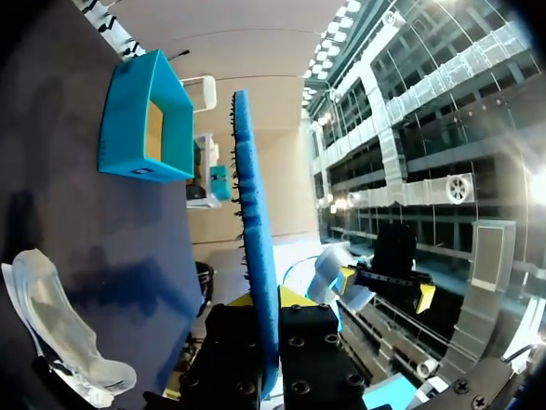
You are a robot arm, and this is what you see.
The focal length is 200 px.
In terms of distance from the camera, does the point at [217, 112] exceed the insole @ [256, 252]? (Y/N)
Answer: Y
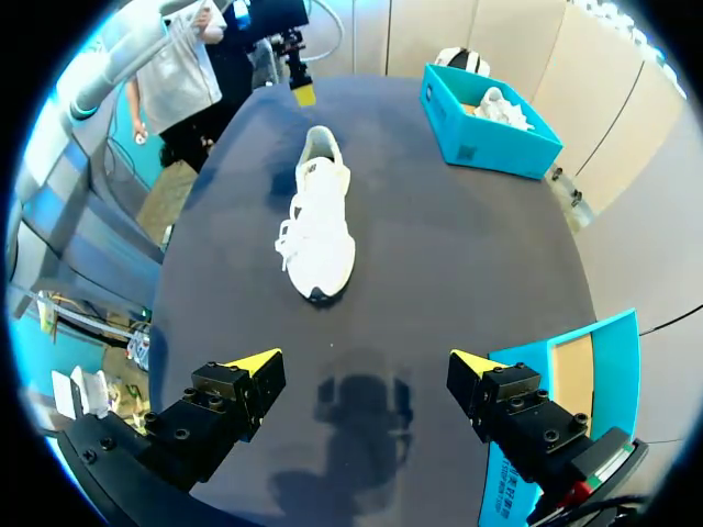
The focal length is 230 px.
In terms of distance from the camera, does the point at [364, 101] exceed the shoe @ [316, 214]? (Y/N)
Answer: Y
